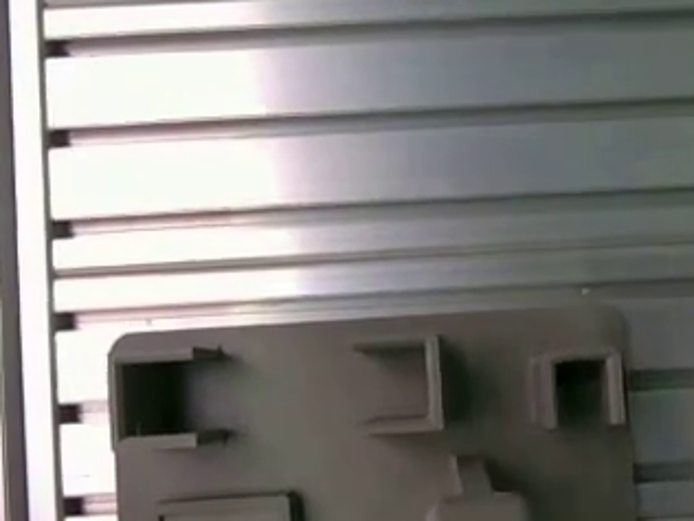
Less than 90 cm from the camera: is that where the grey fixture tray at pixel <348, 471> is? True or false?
true
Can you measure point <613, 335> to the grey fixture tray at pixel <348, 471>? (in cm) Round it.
13 cm
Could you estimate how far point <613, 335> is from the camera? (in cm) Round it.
36 cm
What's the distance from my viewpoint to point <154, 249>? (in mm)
394 mm
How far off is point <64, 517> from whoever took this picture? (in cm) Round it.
39 cm
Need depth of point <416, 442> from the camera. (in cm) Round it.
36 cm
